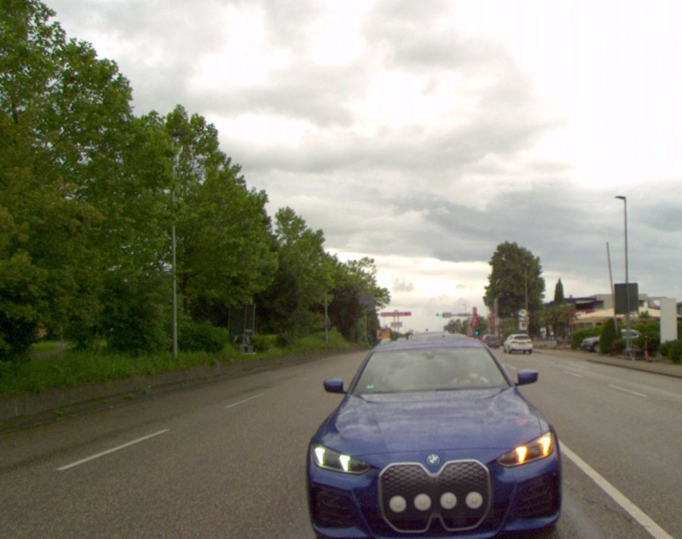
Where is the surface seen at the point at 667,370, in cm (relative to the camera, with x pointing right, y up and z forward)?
(1255, -381, 1941)

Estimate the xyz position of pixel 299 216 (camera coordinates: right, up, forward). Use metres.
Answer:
(-2.67, 3.88, 45.96)

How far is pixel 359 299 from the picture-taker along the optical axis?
224ft

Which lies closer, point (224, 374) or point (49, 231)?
point (49, 231)

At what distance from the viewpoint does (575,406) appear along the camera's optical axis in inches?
435

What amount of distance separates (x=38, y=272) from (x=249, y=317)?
16.3 metres

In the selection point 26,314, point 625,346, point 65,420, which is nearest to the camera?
point 26,314

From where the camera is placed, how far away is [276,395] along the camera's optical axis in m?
16.6

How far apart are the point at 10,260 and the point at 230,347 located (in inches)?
567

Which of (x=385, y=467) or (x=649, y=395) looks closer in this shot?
(x=385, y=467)

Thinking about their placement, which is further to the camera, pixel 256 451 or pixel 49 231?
pixel 49 231

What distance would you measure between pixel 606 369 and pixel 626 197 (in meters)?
11.2

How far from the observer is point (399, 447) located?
12.4ft

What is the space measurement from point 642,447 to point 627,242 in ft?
80.8

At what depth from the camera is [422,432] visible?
12.9ft

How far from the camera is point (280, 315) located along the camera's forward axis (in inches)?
1507

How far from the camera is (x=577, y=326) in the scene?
48.7m

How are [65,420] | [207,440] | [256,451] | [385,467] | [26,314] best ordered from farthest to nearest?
[65,420], [26,314], [207,440], [256,451], [385,467]

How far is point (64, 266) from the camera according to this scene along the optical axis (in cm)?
1373

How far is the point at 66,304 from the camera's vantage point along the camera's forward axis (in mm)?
13757

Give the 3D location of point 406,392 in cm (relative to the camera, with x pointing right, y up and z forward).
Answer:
(75, -133, 593)

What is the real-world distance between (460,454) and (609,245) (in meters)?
33.5

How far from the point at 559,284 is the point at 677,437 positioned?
47.9m
